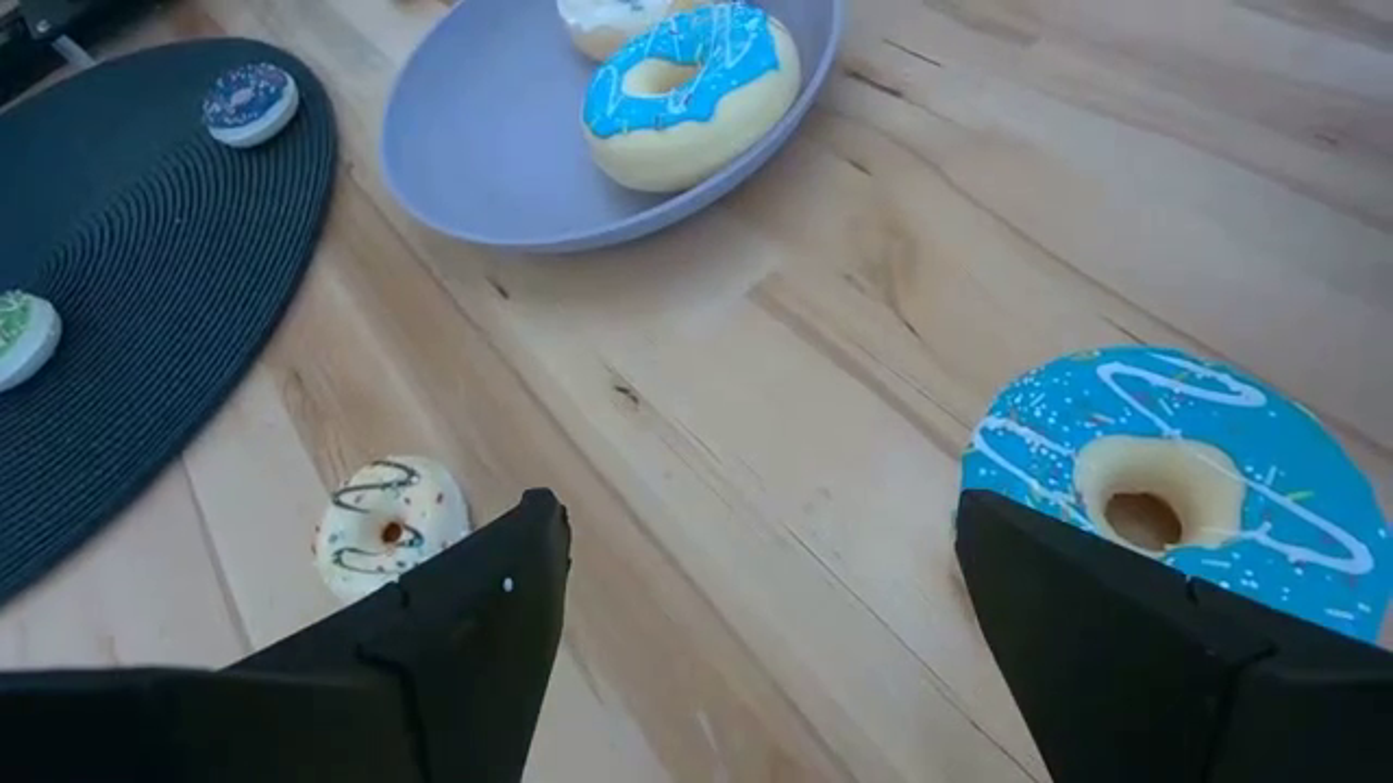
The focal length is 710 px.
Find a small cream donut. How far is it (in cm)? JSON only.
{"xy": [395, 523], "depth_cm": 21.7}
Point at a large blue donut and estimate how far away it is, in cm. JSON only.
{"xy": [712, 40], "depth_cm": 24.9}
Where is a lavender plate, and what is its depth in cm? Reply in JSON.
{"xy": [495, 177], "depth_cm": 29.4}
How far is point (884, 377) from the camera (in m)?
0.212
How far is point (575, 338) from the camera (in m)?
0.250
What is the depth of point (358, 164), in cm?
33.6
